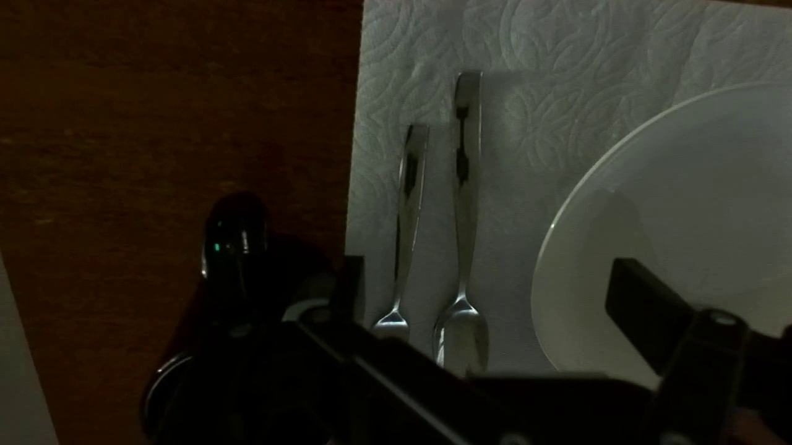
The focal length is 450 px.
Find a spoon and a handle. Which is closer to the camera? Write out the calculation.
Spoon: pixel (391, 326), depth ~ 28.6 cm
Handle: pixel (468, 81), depth ~ 23.1 cm
Comparison: 23.1 < 28.6
Closer to the camera: handle
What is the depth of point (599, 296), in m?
0.293
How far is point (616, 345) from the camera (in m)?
0.311
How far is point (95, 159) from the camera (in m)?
0.228
